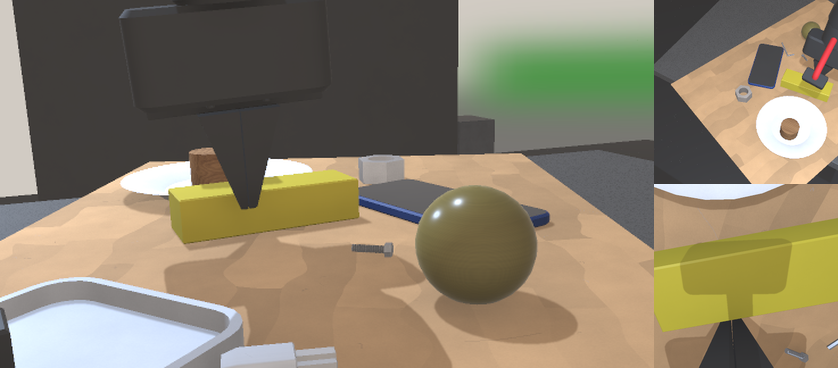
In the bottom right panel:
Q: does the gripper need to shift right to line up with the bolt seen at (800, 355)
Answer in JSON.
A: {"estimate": true}
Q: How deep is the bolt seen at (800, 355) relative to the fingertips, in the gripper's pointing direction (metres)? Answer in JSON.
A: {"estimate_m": 0.014}
